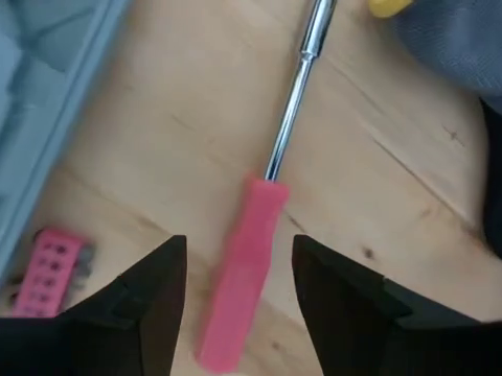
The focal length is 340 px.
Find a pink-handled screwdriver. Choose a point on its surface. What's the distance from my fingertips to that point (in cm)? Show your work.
Where the fingertips would meet: at (239, 247), depth: about 10.9 cm
Pink-handled screwdriver: at (245, 265), depth: about 14.7 cm
Forward = object depth - fingertip depth = 14.7 - 10.9 = 3.8 cm
Right of the fingertips: about 0.6 cm
Down from the fingertips: about 1.4 cm
Straight-line distance = sqrt(forward^2 + right^2 + down^2) = sqrt(3.8^2 + 0.6^2 + 1.4^2) = 4.1 cm
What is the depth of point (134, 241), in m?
0.15
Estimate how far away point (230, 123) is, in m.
0.14
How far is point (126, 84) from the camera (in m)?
0.13
